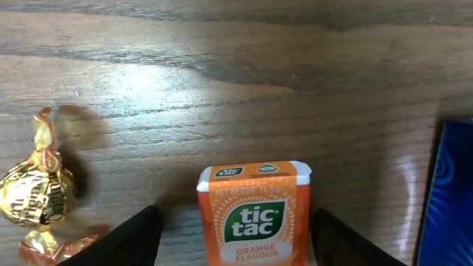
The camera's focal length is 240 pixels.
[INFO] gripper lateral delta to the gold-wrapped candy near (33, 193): Left by 2.7 inches
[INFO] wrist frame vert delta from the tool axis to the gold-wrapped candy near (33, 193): Up by 0.7 inches
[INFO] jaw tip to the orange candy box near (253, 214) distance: 0.7 inches
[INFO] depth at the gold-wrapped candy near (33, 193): 3.3 inches
